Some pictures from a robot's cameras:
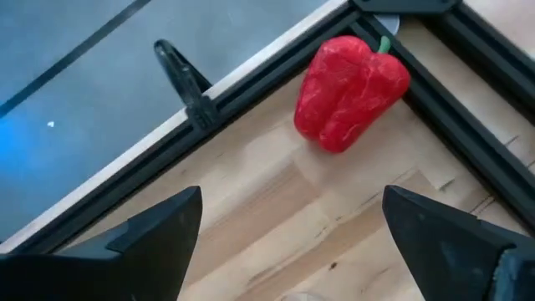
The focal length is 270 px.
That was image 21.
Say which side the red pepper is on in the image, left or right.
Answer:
right
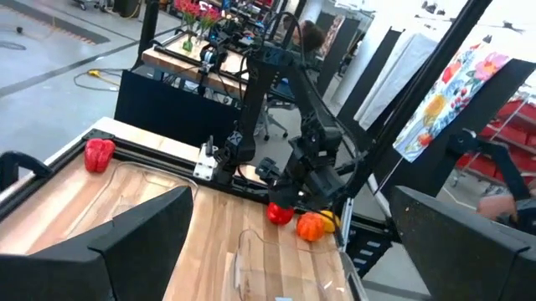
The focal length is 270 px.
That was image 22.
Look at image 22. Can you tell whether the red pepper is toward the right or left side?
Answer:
left
